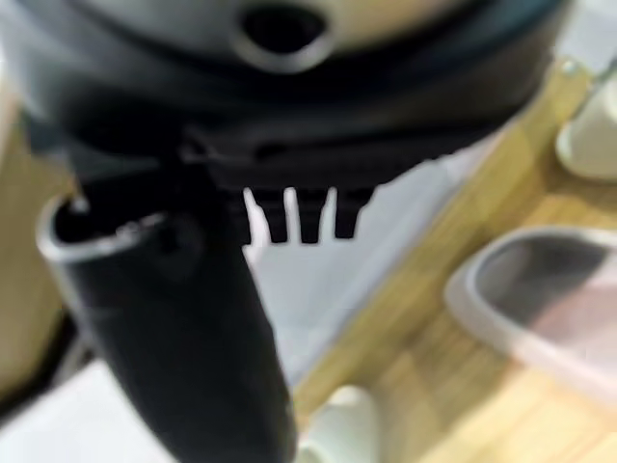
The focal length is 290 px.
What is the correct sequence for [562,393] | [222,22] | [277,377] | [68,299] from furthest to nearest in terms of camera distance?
[562,393]
[277,377]
[68,299]
[222,22]

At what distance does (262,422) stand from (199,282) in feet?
0.173

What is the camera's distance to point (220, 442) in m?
0.084

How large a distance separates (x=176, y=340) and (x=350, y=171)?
0.055 metres

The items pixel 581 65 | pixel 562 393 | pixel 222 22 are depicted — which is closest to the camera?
pixel 222 22

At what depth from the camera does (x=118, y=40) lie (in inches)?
1.53

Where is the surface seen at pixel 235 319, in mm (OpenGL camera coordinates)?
(-18, -20, -73)

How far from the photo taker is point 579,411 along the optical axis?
0.606ft

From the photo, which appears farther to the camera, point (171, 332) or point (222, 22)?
point (171, 332)

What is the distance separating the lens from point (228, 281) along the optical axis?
2.81 inches

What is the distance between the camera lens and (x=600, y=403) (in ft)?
0.580

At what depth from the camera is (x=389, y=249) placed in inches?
15.32

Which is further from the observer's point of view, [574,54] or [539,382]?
[574,54]

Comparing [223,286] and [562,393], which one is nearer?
[223,286]

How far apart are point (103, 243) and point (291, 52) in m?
0.049

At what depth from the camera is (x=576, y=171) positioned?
268 millimetres

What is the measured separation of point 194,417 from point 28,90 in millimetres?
79

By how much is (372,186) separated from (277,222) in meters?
0.067

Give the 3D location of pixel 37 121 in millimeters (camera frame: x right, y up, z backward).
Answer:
(-48, 21, -51)

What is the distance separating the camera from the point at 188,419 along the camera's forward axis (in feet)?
0.252

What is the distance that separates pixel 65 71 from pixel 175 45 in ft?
0.059

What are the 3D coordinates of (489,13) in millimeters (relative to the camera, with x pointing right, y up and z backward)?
(24, 30, -38)

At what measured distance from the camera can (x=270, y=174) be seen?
0.067 m
